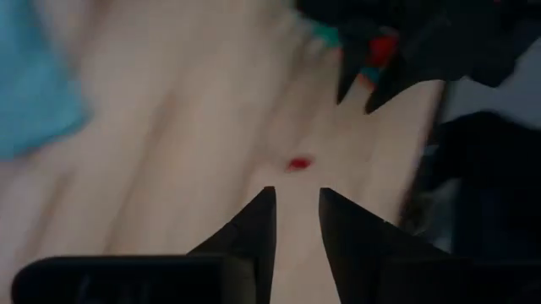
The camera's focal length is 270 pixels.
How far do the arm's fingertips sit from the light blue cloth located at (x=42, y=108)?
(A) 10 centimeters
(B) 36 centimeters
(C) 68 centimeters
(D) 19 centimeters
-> B
